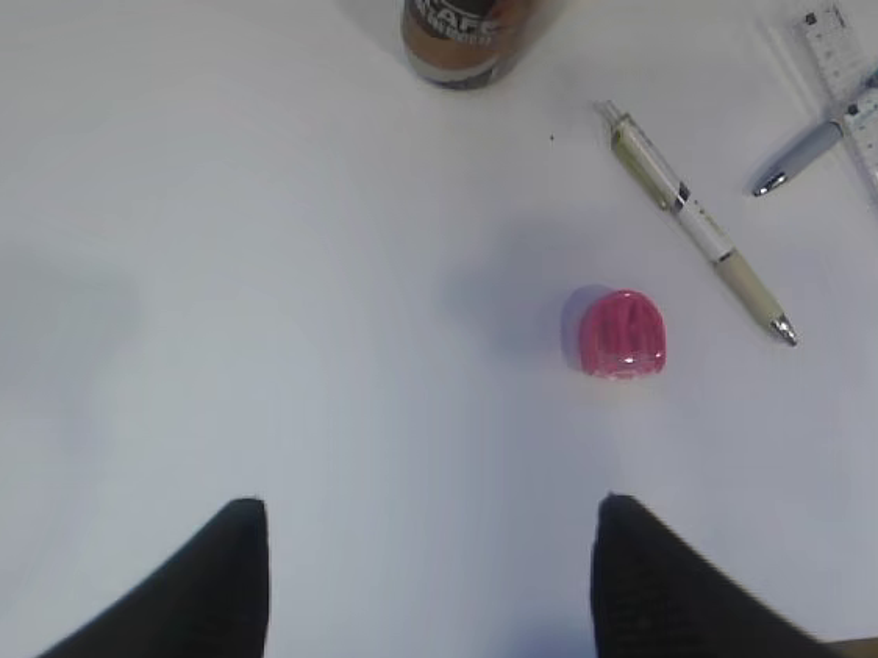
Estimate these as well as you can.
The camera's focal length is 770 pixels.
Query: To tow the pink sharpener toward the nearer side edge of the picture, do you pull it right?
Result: yes
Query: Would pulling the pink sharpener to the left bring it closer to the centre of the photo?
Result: yes
